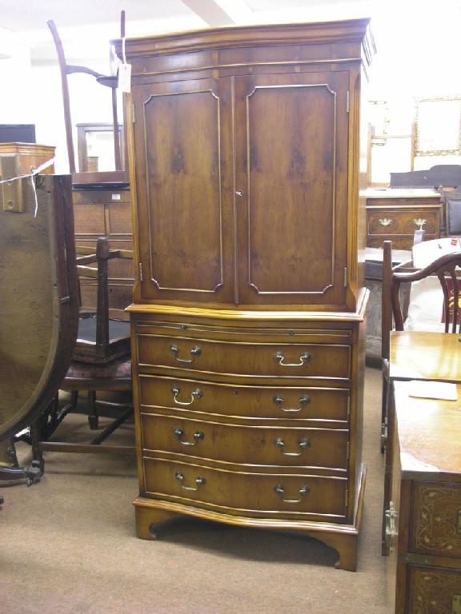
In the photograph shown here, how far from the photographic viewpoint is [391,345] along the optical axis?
220 cm

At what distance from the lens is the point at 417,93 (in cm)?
861

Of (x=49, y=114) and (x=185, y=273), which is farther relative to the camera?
(x=49, y=114)

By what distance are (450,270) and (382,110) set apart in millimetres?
7096

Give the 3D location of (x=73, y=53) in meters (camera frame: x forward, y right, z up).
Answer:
(9.09, -2.37, 3.81)

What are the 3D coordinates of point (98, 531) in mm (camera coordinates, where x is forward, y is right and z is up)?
(2393, -521, -889)

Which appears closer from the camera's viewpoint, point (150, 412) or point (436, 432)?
point (436, 432)

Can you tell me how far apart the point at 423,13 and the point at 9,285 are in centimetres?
647

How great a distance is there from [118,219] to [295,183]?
1861mm

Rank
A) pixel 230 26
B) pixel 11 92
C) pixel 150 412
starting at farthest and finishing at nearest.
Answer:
pixel 11 92
pixel 150 412
pixel 230 26

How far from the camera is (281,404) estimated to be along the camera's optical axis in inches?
81.7

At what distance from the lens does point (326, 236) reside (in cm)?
196

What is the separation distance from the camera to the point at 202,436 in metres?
2.18

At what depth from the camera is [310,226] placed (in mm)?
1965

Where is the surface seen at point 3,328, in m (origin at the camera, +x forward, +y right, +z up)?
(2.18, -0.82, -0.08)

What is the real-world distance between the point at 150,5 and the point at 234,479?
6220 millimetres

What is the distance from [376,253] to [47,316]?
133 inches

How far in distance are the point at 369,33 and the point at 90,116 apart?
8.09m

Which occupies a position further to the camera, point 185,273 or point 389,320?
point 389,320

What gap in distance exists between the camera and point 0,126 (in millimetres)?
7492

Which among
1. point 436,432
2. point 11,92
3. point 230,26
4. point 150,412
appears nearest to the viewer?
point 436,432

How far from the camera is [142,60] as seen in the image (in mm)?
1991

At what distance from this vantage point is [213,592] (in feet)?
6.61
